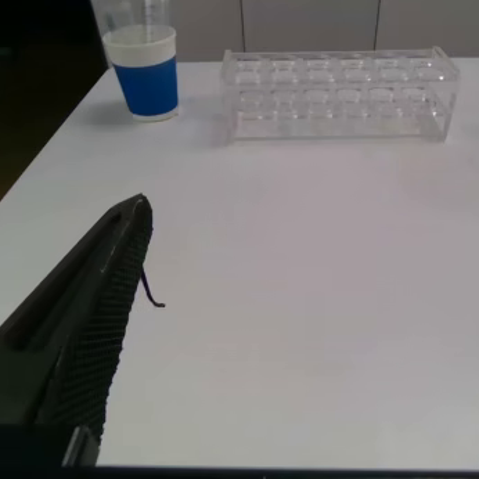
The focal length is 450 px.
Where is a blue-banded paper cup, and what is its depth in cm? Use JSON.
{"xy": [141, 44], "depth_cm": 46.2}
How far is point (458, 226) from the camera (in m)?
0.38
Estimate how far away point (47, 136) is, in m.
2.04
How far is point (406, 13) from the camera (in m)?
1.24
